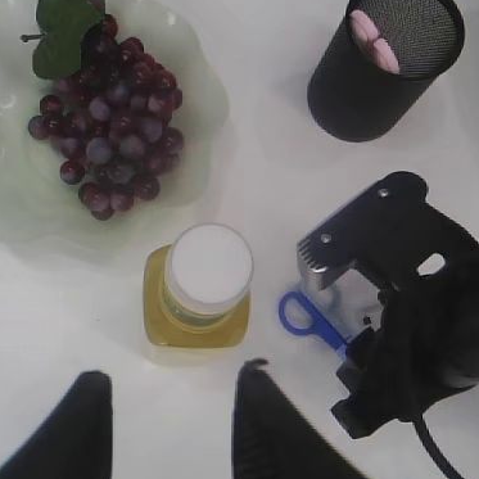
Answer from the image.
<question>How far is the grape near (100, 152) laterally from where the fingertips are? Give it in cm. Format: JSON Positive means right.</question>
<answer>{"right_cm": -4.7}</answer>
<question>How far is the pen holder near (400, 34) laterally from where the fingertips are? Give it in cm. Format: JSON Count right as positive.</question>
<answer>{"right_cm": 16.4}</answer>
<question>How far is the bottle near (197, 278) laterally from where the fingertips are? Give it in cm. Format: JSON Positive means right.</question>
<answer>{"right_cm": 1.2}</answer>
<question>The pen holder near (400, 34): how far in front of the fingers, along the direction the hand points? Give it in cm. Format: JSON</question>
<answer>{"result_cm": 37.7}</answer>
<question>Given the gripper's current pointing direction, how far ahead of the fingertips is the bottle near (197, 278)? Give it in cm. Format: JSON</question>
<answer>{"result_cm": 15.5}</answer>
